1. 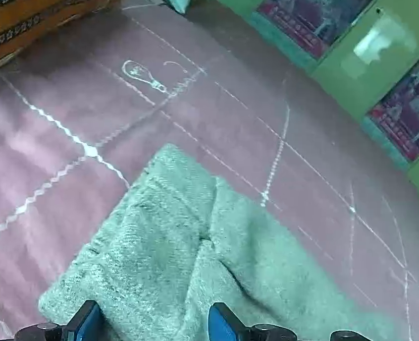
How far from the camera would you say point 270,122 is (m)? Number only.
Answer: 0.561
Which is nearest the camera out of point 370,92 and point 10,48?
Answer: point 10,48
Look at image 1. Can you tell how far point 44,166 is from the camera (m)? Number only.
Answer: 0.226
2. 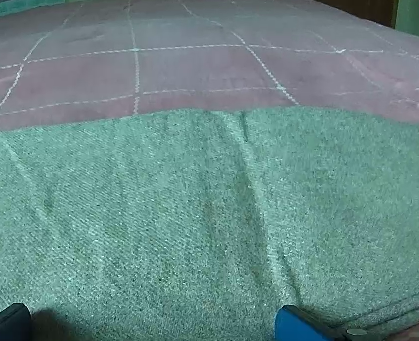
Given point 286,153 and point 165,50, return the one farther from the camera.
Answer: point 165,50
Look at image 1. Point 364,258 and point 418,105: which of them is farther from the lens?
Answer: point 418,105
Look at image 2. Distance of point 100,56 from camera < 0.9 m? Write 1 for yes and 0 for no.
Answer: 1
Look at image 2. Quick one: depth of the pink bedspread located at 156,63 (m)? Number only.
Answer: 0.446
